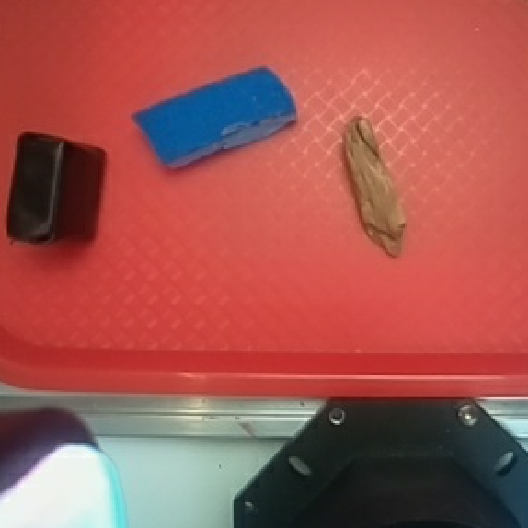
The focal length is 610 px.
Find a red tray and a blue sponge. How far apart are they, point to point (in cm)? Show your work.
Red tray: pixel (341, 332), depth ≈ 29.8 cm
Blue sponge: pixel (218, 114), depth ≈ 28.2 cm
Offset across the image ≈ 11.8 cm
Depth offset = 29.8 − 28.2 = 1.6 cm
Total distance = √(offset across the image² + depth offset²) = √(11.8² + 1.6²) = 11.9 cm
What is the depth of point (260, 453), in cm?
29.6
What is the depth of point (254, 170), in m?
0.304
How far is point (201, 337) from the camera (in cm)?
29.9
